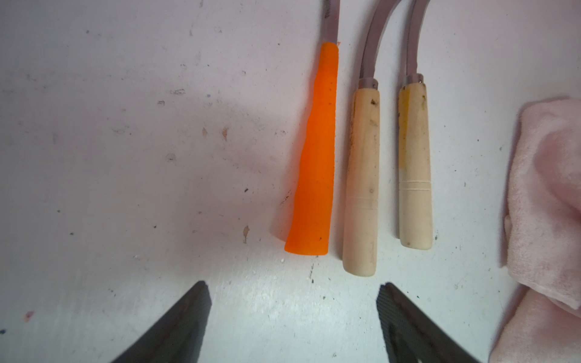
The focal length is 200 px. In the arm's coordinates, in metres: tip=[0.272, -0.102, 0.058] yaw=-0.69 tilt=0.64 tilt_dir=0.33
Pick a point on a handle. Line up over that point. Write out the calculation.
Handle: at (360, 235)
Going straight down, the gripper lands at: (266, 261)
Gap right in the image ≈ 0.061 m
Gap up in the image ≈ 0.017 m
Image right, in the arm's axes = (cos(yaw), sin(yaw)) = (cos(-0.69), sin(-0.69)) = (0.771, -0.637)
Image up, in the arm's axes = (-sin(yaw), cos(yaw)) = (0.637, 0.771)
Move = gap right · image right + gap up · image up = 0.061 · (0.771, -0.637) + 0.017 · (0.637, 0.771) = (0.058, -0.026) m
New position = tip + move = (0.272, -0.102) + (0.058, -0.026) = (0.330, -0.128) m
Distance to move = √(0.058² + (-0.026)²) = 0.064 m
Lined up before moving (within 0.02 m)? 0.064 ≥ 0.02, so no
